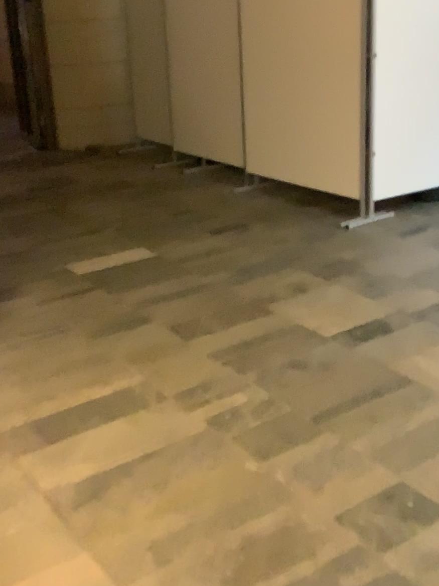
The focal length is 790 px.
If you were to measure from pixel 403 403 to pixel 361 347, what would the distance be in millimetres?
492

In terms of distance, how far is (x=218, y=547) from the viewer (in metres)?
2.23

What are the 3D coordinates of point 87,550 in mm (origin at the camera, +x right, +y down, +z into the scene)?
(-359, 700, 2249)

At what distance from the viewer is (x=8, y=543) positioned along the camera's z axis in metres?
2.30

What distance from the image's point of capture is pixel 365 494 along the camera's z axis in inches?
94.4

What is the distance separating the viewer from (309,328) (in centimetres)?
355

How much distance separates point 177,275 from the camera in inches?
168

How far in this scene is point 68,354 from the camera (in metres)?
3.42

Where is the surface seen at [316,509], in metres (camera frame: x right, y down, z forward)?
(0.28, 0.62, 2.35)

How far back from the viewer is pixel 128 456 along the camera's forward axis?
2667 millimetres

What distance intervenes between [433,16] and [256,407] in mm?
3098

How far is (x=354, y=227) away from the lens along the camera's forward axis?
15.9 ft

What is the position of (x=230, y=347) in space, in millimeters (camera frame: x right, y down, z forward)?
(47, 231, 3424)

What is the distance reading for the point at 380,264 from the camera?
4232mm
